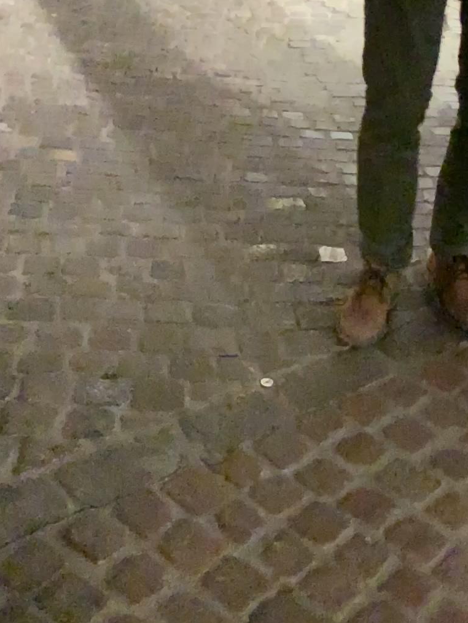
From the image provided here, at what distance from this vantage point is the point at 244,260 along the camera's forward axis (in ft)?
8.14

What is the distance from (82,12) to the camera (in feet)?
15.4

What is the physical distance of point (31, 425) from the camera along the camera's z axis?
1867 mm

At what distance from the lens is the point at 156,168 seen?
298cm

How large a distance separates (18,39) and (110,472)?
2.91 meters

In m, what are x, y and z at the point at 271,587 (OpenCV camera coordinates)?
(0.06, 0.45, 1.58)

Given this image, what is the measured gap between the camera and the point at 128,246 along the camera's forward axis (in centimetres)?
251

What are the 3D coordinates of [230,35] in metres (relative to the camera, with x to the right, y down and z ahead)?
(-0.02, -1.27, 4.45)

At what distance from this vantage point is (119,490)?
1.74 metres

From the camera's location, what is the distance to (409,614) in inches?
61.3

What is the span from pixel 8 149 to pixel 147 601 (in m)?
1.87

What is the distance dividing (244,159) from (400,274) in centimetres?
89

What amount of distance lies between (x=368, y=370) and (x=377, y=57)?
0.67 m

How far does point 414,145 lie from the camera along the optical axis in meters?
2.00

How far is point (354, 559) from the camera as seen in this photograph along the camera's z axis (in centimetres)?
165

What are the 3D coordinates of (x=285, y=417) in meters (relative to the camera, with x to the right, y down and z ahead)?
(0.10, 0.21, 1.94)
